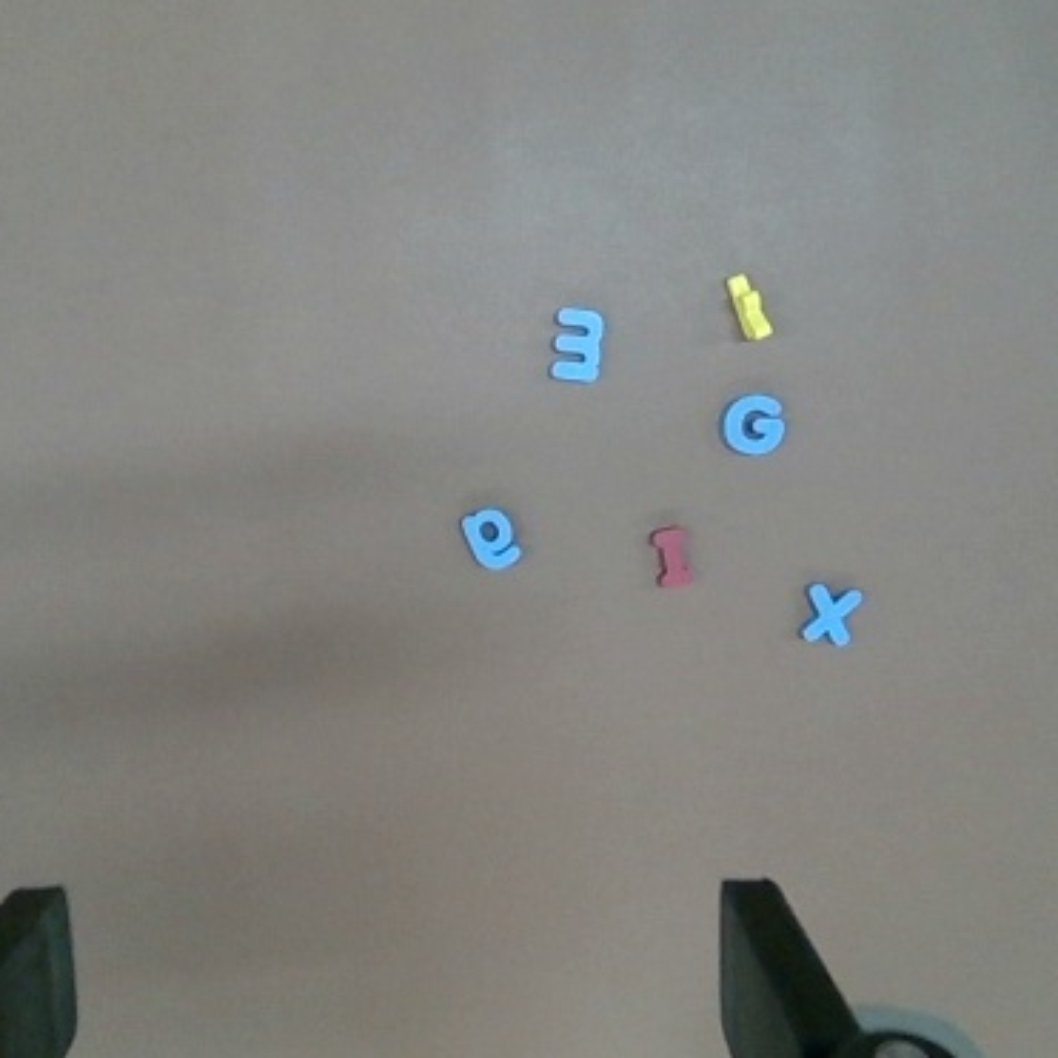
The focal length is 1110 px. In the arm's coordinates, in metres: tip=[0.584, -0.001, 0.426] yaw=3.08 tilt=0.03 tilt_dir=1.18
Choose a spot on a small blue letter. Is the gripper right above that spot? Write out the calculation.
Small blue letter: pixel (486, 529)
Going straight down, the gripper lands at: (451, 493)
Gap right in the image ≈ 0.018 m
Gap up in the image ≈ -0.019 m
Image right, in the arm's axes = (cos(yaw), sin(yaw)) = (cos(3.08), sin(3.08)) = (-0.998, 0.062)
Image up, in the arm's axes = (-sin(yaw), cos(yaw)) = (-0.062, -0.998)
Move = gap right × image right + gap up × image up = 0.018 × (-0.998, 0.062) + (-0.019) × (-0.062, -0.998) = (-0.017, 0.020) m
Goal = tip + move = (0.584, -0.001) + (-0.017, 0.020) = (0.567, 0.019) m
Length of the move = √((-0.017)² + 0.020²) = 0.026 m
Lined up (within 0.02 m)? 0.026 ≥ 0.02, so no
